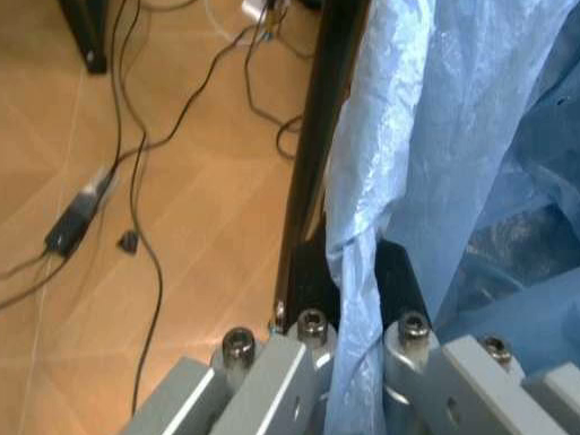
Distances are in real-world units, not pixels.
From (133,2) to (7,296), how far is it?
30.77 inches

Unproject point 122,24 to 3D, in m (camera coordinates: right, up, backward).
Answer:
(-0.536, 0.467, -1.218)

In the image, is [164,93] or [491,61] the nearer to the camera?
[491,61]

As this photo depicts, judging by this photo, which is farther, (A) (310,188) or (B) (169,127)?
(B) (169,127)

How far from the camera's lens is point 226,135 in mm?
1088

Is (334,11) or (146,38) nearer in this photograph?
(334,11)

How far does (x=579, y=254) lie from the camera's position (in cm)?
18.9

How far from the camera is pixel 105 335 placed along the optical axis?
87.1 cm

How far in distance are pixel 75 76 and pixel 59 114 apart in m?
0.112

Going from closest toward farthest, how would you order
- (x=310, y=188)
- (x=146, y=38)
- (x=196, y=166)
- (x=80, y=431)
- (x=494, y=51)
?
(x=494, y=51) < (x=310, y=188) < (x=80, y=431) < (x=196, y=166) < (x=146, y=38)

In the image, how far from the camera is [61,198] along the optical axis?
0.990 m

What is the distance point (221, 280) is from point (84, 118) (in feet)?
1.811

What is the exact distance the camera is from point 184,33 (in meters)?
1.220

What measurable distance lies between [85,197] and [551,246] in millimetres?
1016

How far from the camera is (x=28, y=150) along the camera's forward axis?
103.5 centimetres

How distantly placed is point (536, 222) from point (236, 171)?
899mm

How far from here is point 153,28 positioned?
1219 mm

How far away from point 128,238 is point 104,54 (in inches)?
17.78

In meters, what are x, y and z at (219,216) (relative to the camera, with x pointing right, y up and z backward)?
(-0.184, 0.003, -0.994)

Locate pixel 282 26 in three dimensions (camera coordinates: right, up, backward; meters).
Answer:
(-0.022, 0.490, -1.262)

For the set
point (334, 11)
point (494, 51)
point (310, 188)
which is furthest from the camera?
point (310, 188)

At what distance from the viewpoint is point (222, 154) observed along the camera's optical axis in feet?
3.490

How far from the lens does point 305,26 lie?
1.268 meters
